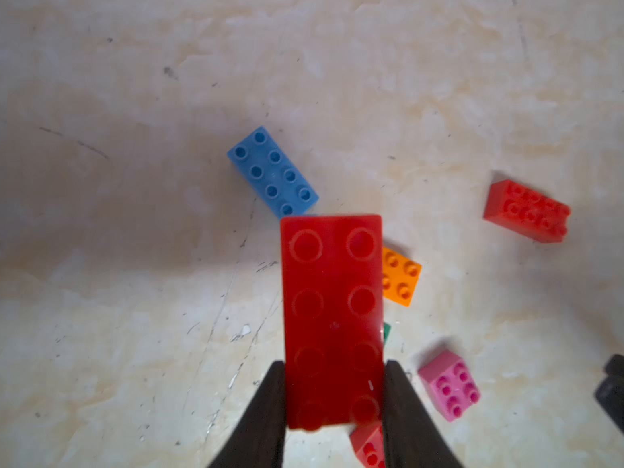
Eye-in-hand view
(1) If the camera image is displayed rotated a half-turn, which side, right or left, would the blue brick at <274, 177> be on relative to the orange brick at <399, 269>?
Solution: right
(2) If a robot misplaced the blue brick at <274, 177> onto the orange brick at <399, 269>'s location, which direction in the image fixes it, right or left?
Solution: left
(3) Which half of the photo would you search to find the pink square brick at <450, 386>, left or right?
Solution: right
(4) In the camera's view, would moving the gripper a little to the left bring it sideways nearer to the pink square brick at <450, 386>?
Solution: no
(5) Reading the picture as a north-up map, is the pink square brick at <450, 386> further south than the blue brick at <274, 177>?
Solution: yes
